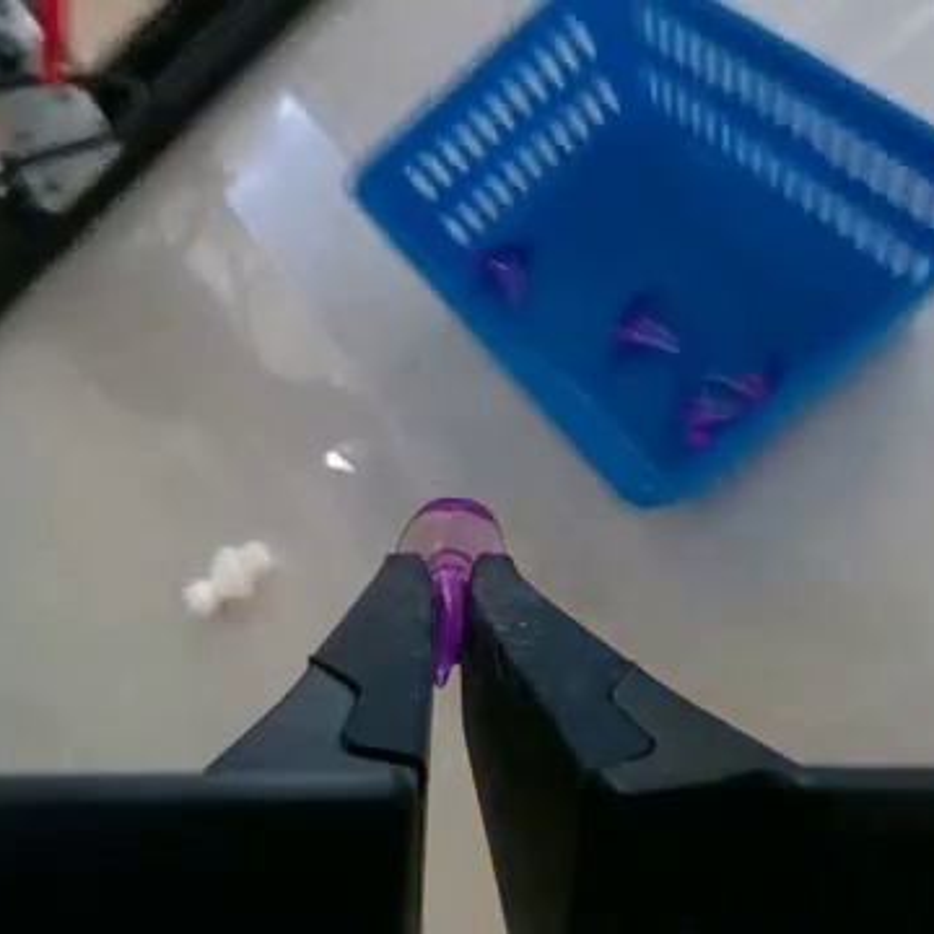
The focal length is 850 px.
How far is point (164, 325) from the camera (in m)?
0.381
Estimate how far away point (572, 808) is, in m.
0.066
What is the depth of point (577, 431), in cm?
21.7
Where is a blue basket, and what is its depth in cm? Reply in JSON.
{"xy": [657, 180], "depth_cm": 29.0}
